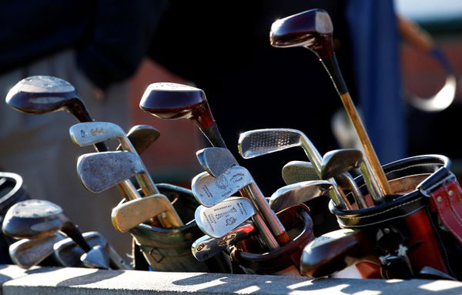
i wonder if the leather golf bag located at (173,239) is wider than 0.3 ft
A. No B. Yes
B
How much distance separates the camera from the dark red club head located at (177,103)?
A. 6.1 ft B. 9.6 ft
A
Could a parallel gripper set to 0.3 ft close around the golf bag located at (413,221)?
A. Yes B. No
B
need distance the leather golf bag located at (173,239) to the golf bag located at (413,221)
A. 4.6 ft B. 1.4 ft C. 2.5 ft
B
